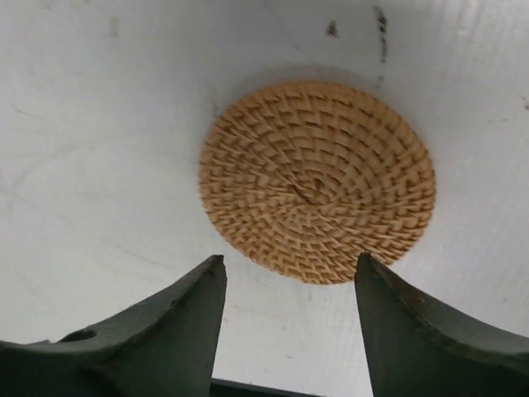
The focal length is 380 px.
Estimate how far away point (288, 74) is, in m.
0.137
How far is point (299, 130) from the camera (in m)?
0.144
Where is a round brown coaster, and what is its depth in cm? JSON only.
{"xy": [317, 172], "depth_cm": 15.3}
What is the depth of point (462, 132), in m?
0.140
